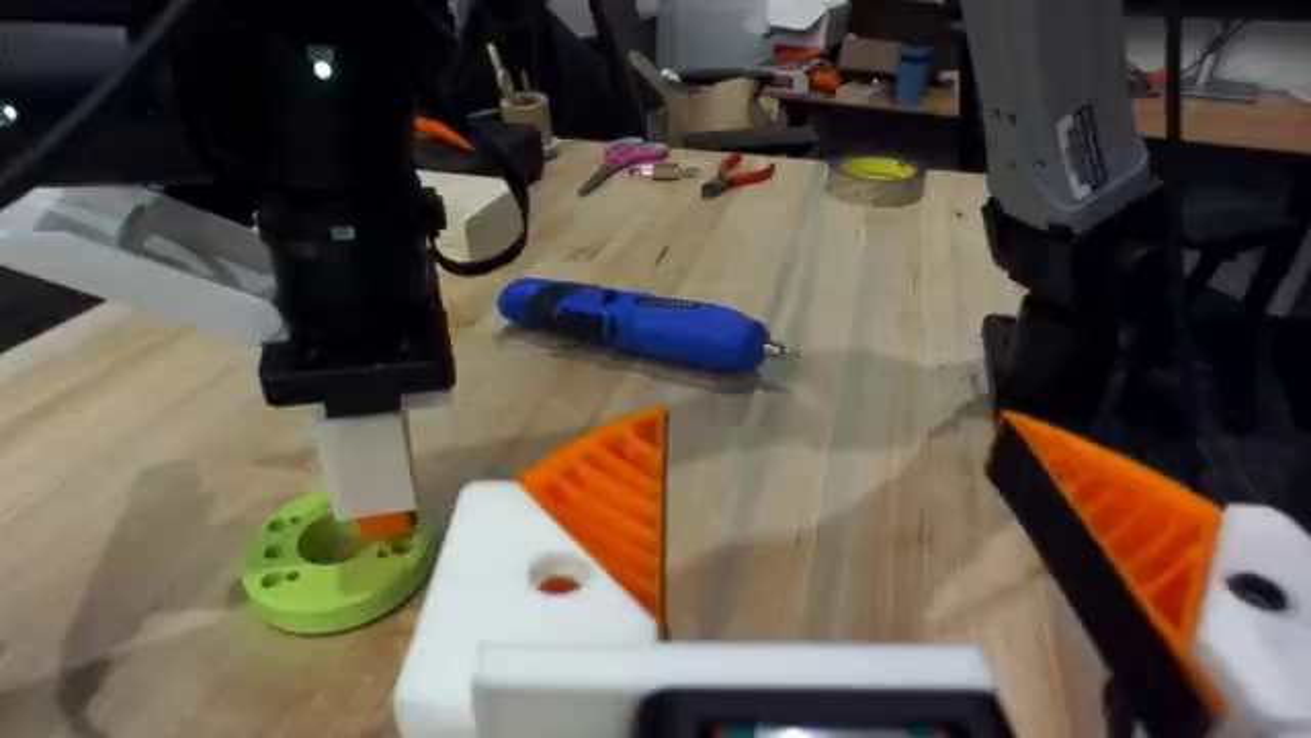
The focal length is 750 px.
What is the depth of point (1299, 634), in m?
0.133
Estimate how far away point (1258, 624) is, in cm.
12.8
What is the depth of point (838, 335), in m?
0.568
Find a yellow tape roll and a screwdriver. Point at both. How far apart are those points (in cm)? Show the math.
Yellow tape roll: pixel (871, 181), depth ≈ 79.3 cm
Screwdriver: pixel (666, 329), depth ≈ 50.8 cm
Offset in the image plane ≈ 28.5 cm
Depth offset = 79.3 - 50.8 = 28.5 cm
Distance = sqrt(offset in the image plane^2 + depth offset^2) = sqrt(28.5^2 + 28.5^2) = 40.3 cm
